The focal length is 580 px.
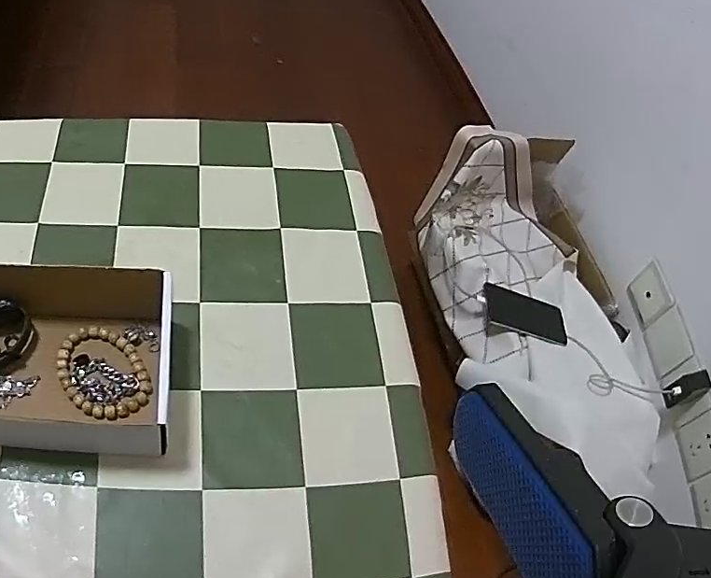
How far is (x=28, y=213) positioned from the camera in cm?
47.2

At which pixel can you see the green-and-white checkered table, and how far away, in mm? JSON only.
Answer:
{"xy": [275, 486], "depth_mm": 411}

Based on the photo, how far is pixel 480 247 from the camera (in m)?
0.929

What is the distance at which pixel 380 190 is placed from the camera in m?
1.248

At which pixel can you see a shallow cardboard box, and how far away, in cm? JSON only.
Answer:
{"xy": [51, 280], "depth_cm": 38.8}

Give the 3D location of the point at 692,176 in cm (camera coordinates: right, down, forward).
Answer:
(54.2, -15.2, 78.2)

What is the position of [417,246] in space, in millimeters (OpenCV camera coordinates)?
(109, -71, 1005)

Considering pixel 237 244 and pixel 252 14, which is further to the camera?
pixel 252 14

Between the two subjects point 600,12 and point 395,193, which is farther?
point 395,193

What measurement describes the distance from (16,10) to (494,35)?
133.0 centimetres

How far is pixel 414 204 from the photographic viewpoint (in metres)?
1.253

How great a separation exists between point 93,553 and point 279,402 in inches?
7.24

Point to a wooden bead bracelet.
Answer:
(79, 399)

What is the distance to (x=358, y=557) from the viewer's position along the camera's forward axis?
398mm

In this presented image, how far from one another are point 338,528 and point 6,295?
12.40 inches

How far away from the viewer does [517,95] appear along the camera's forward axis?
1233 mm

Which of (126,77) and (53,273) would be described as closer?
(53,273)

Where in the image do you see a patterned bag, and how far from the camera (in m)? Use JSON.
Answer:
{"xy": [490, 233], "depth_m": 0.965}

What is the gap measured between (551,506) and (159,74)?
4.643ft

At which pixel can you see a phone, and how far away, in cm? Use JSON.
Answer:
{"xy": [527, 313], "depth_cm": 88.5}

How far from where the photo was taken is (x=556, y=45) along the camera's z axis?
1.065 metres

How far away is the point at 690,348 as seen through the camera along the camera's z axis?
0.797 meters
